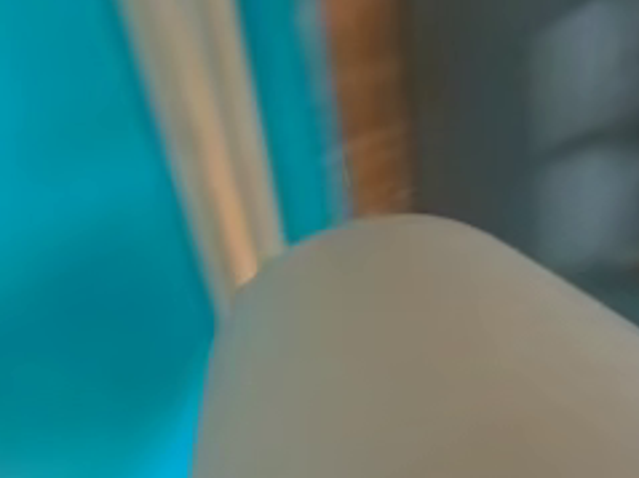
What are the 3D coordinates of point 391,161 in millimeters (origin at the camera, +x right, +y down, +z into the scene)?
(19, -21, 252)

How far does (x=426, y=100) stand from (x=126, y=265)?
0.09 metres

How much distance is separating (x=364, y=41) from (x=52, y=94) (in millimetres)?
88

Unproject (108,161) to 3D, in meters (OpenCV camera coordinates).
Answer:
(-0.049, -0.018, 0.198)

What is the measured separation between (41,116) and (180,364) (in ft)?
0.24

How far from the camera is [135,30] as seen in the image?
194 millimetres

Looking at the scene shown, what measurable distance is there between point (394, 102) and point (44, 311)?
0.367 feet

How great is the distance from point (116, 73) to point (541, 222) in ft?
0.35

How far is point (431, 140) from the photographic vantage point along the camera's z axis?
9.56 inches

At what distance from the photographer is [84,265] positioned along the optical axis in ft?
0.65

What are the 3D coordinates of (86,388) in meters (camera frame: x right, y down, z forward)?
(-0.057, 0.037, 0.205)

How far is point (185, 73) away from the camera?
20.2 centimetres

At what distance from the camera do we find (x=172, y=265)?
213 mm

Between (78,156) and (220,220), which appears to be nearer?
(78,156)

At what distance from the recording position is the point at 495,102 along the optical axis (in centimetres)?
22.3

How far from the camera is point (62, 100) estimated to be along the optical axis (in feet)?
0.62

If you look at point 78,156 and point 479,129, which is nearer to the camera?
point 78,156

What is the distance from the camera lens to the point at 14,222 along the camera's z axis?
18.7 centimetres

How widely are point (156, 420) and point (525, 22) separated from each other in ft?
0.42

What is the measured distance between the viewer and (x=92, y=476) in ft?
0.69
